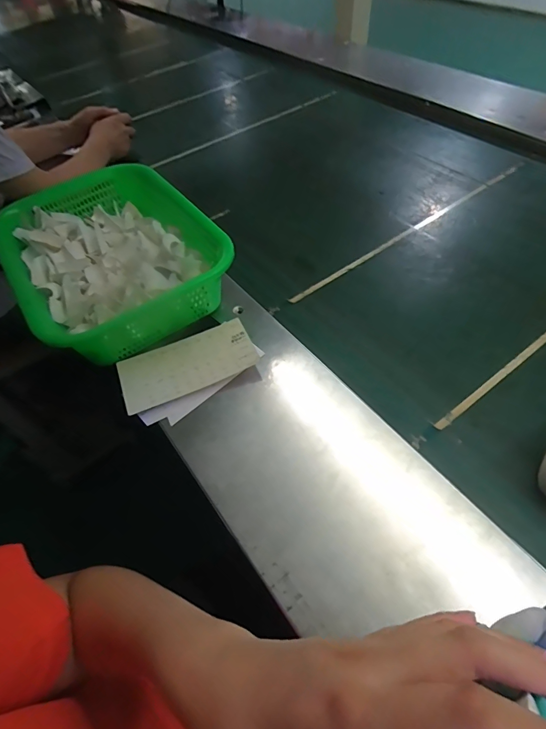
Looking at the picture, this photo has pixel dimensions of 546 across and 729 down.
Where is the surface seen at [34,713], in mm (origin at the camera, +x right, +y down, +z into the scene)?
(-157, 229, 236)

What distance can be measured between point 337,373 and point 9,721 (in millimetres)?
467

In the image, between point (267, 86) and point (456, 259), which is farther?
point (267, 86)

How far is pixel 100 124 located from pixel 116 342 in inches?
28.38

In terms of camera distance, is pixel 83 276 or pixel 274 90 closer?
pixel 83 276

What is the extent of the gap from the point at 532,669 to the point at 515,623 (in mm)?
58

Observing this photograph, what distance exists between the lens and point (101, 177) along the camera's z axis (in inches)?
28.69

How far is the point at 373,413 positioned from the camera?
0.50 metres

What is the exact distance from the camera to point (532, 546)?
0.42 m

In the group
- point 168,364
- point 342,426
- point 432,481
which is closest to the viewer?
point 432,481

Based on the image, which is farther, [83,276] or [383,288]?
[383,288]

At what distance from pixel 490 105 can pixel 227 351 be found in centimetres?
99.9

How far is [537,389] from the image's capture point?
52.4cm

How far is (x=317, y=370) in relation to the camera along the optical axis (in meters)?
0.54

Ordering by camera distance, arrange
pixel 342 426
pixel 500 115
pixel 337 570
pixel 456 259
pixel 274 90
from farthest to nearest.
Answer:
pixel 274 90 > pixel 500 115 > pixel 456 259 > pixel 342 426 > pixel 337 570

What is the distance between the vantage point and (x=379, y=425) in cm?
48.5

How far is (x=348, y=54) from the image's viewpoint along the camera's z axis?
131.0 cm

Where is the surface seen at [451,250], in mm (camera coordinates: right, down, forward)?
(337, -213, 726)

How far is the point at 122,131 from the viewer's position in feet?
3.19

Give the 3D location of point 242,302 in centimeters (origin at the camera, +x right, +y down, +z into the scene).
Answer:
(-5.1, -10.2, 62.5)

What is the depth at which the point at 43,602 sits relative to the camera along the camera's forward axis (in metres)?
0.26

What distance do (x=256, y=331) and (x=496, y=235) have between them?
50.9cm

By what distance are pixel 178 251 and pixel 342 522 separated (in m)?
0.49
